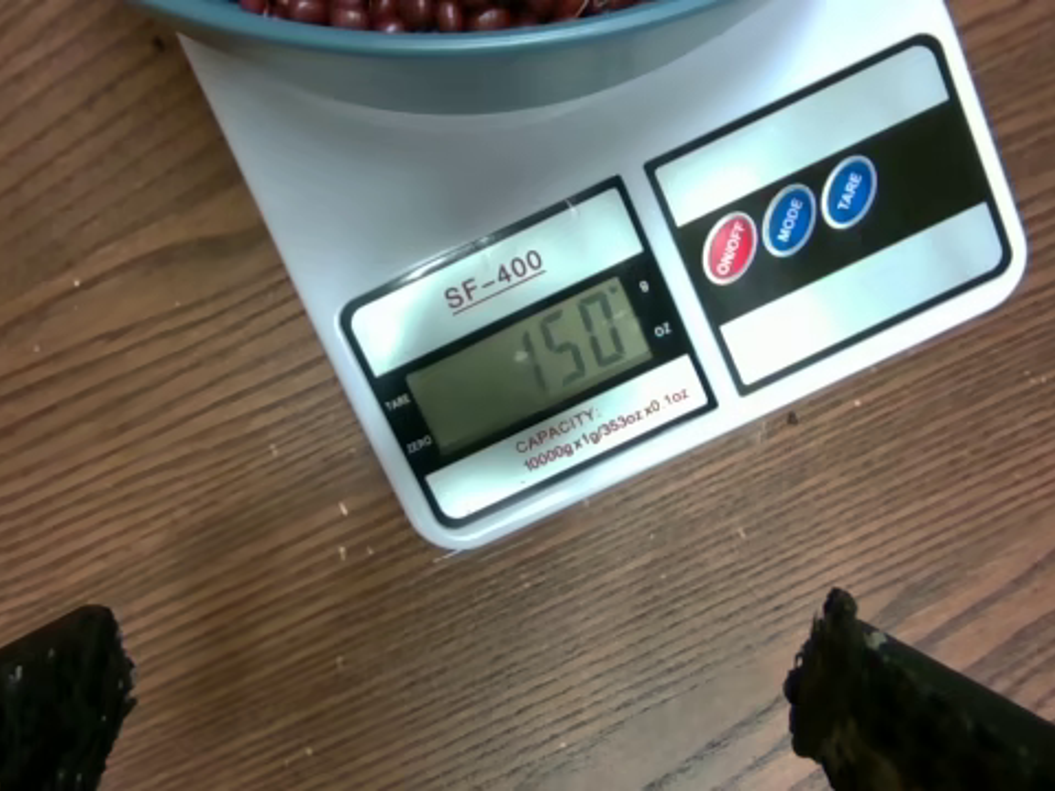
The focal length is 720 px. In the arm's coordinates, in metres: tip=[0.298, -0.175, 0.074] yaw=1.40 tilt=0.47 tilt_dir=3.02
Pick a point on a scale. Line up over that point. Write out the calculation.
Scale: at (603, 266)
Spot straight below the gripper: (481, 549)
Error right in the picture ≈ 0.027 m
Error up in the picture ≈ 0.063 m
Picture right, in the arm's axes = (cos(yaw), sin(yaw)) = (cos(1.40), sin(1.40)) = (0.170, 0.985)
Picture up, in the arm's axes = (-sin(yaw), cos(yaw)) = (-0.985, 0.170)
Move = error right * picture right + error up * picture up = 0.027 * (0.170, 0.985) + 0.063 * (-0.985, 0.170) = (-0.057, 0.037) m
Goal = tip + move = (0.298, -0.175) + (-0.057, 0.037) = (0.241, -0.138) m
Length of the move = sqrt((-0.057)^2 + 0.037^2) = 0.068 m
Lined up already (within 0.02 m)? 0.068 >= 0.02, so no
